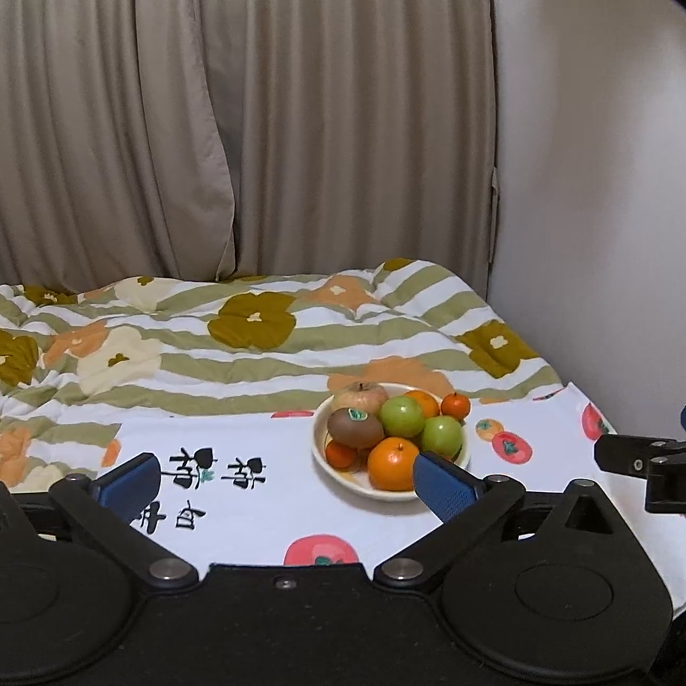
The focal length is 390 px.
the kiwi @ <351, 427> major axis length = 65 mm.
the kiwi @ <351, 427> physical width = 40 mm.
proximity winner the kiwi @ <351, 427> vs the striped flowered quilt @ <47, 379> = The kiwi.
